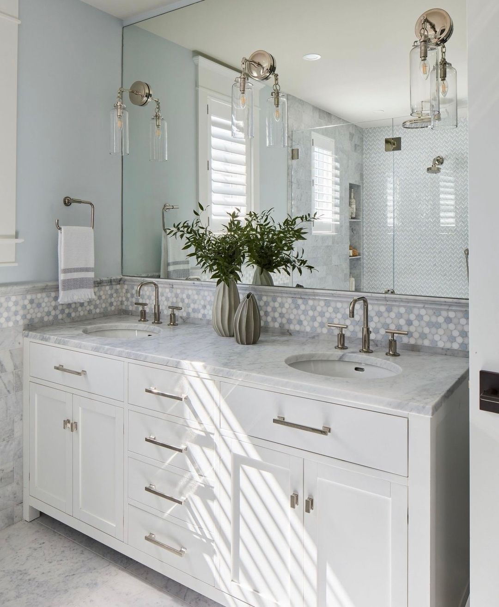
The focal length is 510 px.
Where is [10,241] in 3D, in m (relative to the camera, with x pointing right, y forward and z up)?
(-1.08, 2.32, 0.28)

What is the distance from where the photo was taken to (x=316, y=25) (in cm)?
215

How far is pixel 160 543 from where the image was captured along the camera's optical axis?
193 centimetres

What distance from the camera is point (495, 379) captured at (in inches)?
47.4

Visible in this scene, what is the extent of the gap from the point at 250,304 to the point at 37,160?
1290 mm

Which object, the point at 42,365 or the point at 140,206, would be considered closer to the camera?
the point at 42,365

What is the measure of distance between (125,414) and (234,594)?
750 millimetres

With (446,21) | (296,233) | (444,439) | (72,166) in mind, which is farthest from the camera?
(72,166)

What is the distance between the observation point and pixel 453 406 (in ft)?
4.94

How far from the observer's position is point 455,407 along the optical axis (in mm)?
1520

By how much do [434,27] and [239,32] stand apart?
915 mm

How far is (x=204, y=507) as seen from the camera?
179 centimetres

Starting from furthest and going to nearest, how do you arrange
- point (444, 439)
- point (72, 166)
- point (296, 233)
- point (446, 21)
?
point (72, 166) > point (296, 233) > point (446, 21) > point (444, 439)

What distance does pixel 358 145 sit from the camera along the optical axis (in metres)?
2.02

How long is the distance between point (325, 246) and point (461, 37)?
890mm

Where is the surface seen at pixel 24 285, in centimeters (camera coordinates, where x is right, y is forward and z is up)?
(-107, 243, 9)

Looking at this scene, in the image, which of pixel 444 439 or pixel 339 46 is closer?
pixel 444 439

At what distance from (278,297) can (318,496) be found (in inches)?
39.1

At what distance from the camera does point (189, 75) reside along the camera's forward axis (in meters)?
2.53

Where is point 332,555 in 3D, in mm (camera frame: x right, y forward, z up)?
(242, 1496, -736)

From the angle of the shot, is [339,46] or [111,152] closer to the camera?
[339,46]

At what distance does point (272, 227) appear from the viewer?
228 cm

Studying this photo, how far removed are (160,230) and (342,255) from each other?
1074mm
